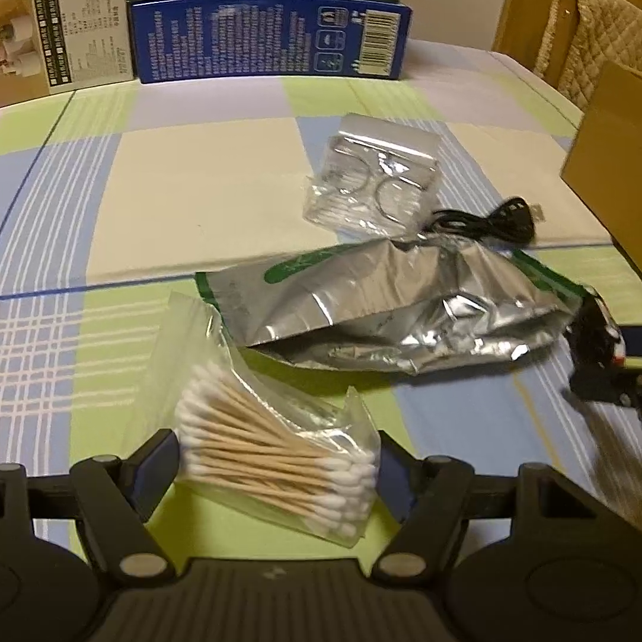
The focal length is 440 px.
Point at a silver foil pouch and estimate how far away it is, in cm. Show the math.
Pixel: (446, 302)
Opposite edges: (376, 240), (395, 372)
Size in the image = sqrt((395 - 376)^2 + (372 - 240)^2) = 133 px
Real size: about 5.9 cm
Distance = focal length * real size / size in the image = 440 * 5.9 / 133 = 19.5 cm
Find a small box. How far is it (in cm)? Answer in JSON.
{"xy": [245, 35], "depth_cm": 35.8}
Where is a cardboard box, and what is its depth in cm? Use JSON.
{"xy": [47, 32], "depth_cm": 31.5}
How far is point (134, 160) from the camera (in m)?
0.296
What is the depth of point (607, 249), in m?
0.272
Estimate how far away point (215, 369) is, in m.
0.165
